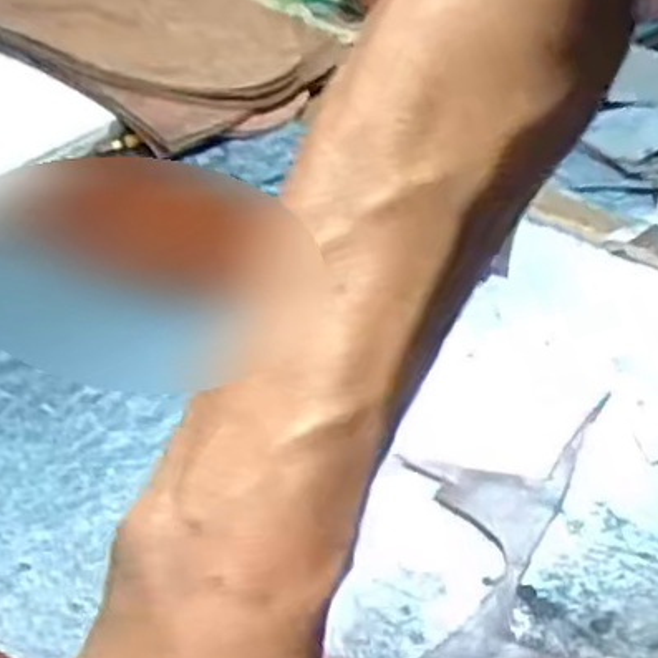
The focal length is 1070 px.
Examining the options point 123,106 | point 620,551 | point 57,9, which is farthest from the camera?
point 57,9

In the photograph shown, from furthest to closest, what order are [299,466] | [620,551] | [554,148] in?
[620,551] > [554,148] > [299,466]

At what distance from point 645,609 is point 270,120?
426 millimetres

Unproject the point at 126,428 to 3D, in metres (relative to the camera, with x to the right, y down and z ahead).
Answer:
(-0.095, 0.047, 0.512)

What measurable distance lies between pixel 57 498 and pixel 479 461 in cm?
18.8

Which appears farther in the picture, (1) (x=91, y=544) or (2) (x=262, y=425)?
(1) (x=91, y=544)

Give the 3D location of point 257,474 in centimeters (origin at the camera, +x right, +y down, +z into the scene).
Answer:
(-1.7, 3.5, 26.0)

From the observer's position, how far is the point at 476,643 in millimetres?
414

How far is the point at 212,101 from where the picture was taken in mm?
711

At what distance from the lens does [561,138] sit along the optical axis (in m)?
0.301

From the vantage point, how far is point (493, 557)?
1.474 feet

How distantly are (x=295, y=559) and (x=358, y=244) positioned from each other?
0.080 meters

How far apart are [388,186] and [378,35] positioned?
44mm

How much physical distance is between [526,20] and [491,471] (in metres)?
0.252

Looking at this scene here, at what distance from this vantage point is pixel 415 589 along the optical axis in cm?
43.6

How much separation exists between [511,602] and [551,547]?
3.4cm

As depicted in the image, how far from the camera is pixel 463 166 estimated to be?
0.280 m

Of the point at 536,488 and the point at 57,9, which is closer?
the point at 536,488

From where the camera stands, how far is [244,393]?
273 mm

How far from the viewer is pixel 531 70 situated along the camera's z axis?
28.3cm

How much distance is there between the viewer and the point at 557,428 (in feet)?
1.661

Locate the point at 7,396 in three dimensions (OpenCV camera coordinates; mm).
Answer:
(-155, 33, 527)

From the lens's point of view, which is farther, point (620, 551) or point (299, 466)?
point (620, 551)
